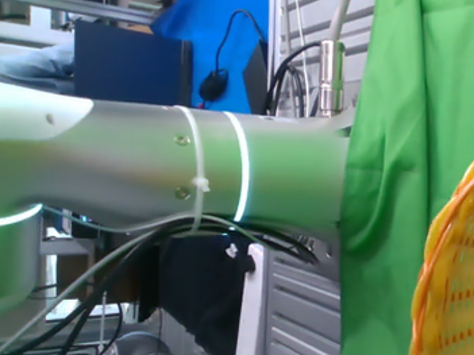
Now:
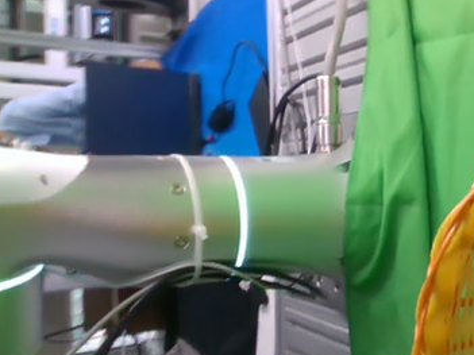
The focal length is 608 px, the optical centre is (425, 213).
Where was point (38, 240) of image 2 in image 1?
[39, 179]
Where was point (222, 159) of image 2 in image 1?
[225, 115]
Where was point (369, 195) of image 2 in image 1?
[369, 160]
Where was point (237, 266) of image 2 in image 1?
[235, 221]
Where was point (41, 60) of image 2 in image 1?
[24, 20]
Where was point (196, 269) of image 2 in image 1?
[195, 221]
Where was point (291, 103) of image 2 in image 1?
[290, 70]
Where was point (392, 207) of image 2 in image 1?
[392, 173]
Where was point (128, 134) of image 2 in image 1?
[117, 96]
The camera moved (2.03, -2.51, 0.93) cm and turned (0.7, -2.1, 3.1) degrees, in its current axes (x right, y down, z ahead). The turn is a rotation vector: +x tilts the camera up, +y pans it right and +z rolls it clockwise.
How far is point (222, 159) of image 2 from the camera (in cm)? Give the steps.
Match in image 1: (225, 115)
Lens distortion: small
Without the rotation = (225, 115) rotated by (-0.7, 2.1, -3.1) degrees = (245, 134)
Shift in y = 134 - 159 = -25 px
Pixels from centre = 134 - 213 = -79 px
Depth = (focal length · move down - pixels from centre · move ahead) / shift = (608 · (-2.51) - (-79) · 0.93) / (-25) = (-1526.08 - (-73.47)) / (-25) = -1452.61 / (-25) = 58.1 cm
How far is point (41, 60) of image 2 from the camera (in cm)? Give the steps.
Match in image 1: (24, 20)
Lens distortion: small
Without the rotation = (24, 20) rotated by (-0.7, 2.1, -3.1) degrees = (47, 53)
Shift in y = 53 - 60 = -7 px, too small to triangulate
Depth ≈ 212.6 cm
